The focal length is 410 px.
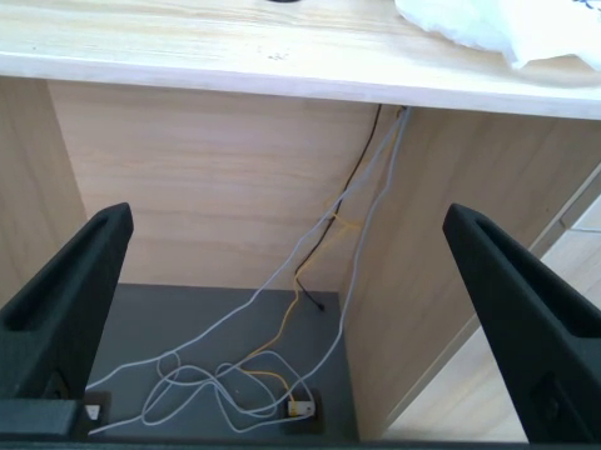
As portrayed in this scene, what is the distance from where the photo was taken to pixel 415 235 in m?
0.86

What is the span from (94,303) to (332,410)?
116.7 centimetres

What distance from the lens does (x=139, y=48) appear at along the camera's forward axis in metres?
0.33

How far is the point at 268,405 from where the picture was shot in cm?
113.8

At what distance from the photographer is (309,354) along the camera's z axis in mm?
1249

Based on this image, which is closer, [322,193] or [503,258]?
[503,258]

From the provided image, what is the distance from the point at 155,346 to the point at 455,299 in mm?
864

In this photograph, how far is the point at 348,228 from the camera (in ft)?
3.86

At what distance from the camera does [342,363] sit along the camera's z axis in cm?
124.9

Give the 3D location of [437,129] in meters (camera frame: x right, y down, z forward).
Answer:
(0.250, -0.176, 0.802)

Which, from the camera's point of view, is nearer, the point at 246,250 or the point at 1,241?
the point at 1,241

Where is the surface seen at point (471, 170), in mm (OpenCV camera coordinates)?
(267, -85, 691)

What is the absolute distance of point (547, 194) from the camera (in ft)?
1.75

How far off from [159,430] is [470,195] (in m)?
0.93

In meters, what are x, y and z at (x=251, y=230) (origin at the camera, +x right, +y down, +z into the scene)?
(-0.142, 0.017, 1.174)

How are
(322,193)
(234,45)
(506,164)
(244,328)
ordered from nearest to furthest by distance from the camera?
(234,45)
(506,164)
(322,193)
(244,328)

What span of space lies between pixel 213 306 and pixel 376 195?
613 mm

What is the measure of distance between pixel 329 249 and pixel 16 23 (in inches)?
39.13

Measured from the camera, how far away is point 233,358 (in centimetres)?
120.8

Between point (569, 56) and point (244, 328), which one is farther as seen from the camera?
point (244, 328)

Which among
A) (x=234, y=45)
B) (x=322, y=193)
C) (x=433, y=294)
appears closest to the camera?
(x=234, y=45)

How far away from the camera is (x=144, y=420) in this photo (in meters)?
1.06

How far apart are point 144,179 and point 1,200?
14.51 inches
